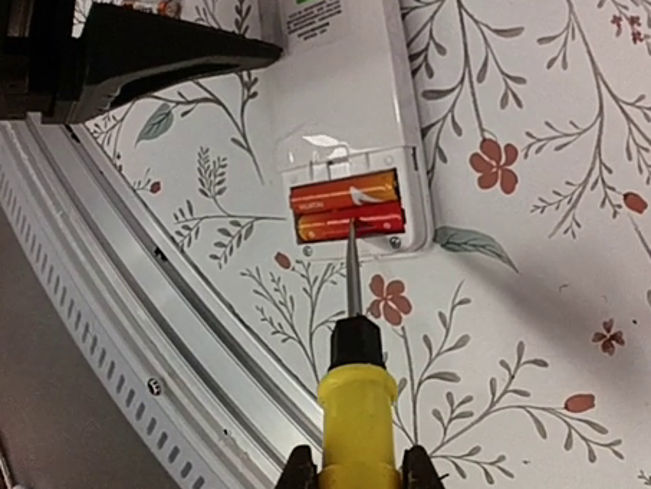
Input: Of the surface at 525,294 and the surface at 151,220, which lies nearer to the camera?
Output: the surface at 525,294
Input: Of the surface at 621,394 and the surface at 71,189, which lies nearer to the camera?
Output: the surface at 621,394
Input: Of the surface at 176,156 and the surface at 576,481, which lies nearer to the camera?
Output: the surface at 576,481
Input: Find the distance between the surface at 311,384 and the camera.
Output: ~20.5 cm
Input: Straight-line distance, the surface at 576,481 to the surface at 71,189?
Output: ~31.5 cm
